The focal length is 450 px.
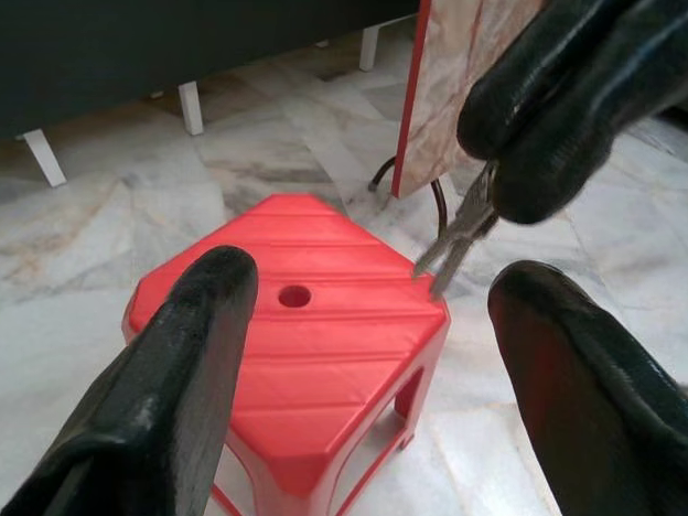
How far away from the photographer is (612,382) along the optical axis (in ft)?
0.205

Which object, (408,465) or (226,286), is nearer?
(226,286)

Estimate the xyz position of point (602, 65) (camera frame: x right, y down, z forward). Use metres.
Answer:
(0.053, -0.039, 0.091)

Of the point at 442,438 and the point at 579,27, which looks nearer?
the point at 579,27

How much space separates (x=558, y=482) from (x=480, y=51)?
843 mm

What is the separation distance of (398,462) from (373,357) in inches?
17.20

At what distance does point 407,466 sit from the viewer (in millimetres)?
780

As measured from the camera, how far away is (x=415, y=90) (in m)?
0.731

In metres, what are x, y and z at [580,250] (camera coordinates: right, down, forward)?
(0.633, -0.019, 1.194)

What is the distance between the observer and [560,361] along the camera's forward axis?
0.074 meters

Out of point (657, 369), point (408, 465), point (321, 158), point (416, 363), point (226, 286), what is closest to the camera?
point (657, 369)

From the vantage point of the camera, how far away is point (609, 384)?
0.206 ft

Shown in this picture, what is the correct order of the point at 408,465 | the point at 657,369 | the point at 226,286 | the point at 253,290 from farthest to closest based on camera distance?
the point at 408,465
the point at 253,290
the point at 226,286
the point at 657,369

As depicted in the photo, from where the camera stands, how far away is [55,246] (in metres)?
0.983

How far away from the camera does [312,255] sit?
1.692 feet

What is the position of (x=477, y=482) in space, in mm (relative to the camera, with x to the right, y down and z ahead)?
(234, 392, 778)

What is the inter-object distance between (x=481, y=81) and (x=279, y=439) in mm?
344

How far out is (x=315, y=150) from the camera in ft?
4.300

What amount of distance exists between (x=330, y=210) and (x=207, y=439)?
1.659 ft

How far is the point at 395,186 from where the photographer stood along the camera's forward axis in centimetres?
86.9

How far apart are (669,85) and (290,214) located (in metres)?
0.485

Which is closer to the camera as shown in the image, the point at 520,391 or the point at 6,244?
the point at 520,391

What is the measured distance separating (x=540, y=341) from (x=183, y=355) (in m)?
0.062
